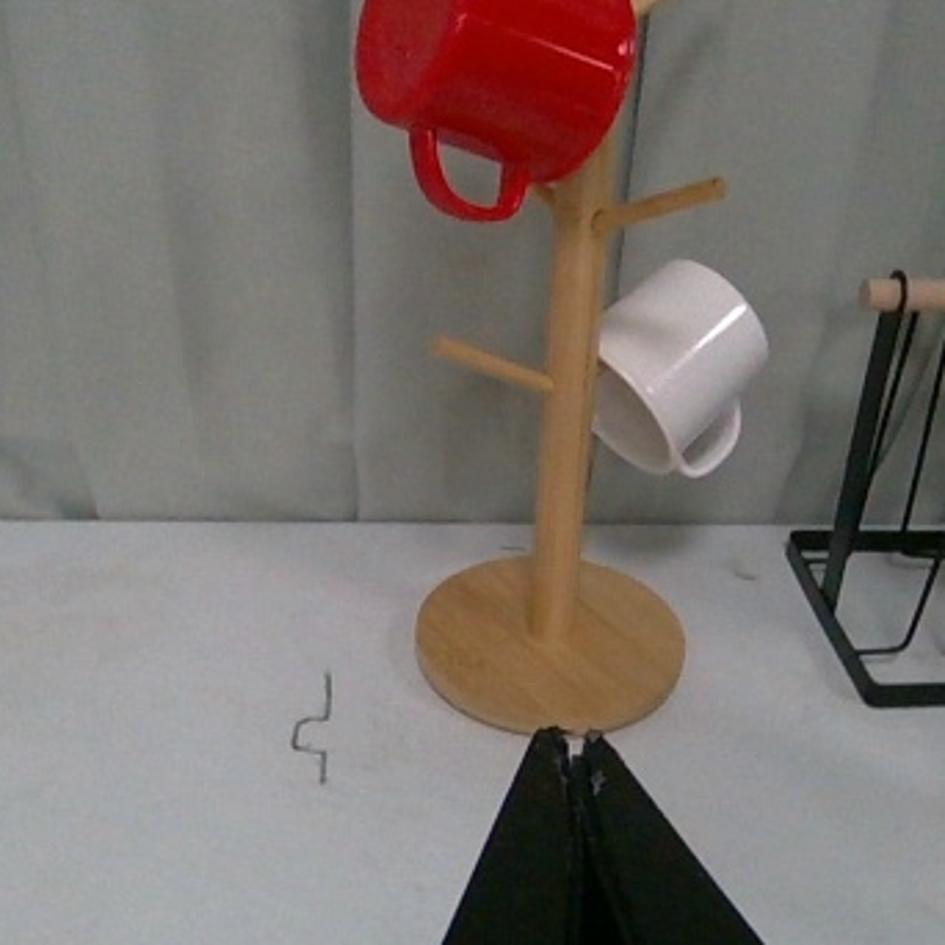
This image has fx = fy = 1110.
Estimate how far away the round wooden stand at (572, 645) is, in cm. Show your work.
Real size ≈ 12.5 cm
Endpoints: (418, 645), (683, 645)
Size in the image = 683 - 418 = 265 px
Depth = focal length × real size / size in the image = 1110 × 12.5 / 265 = 52.4 cm
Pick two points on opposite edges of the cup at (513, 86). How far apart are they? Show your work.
Real size ≈ 9.2 cm
Endpoints: (357, 31), (612, 121)
Size in the image = √((612 - 357)² + (121 - 31)²) = 270 px
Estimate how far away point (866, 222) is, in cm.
52.0
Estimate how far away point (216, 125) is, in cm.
47.7
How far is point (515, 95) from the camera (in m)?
0.35
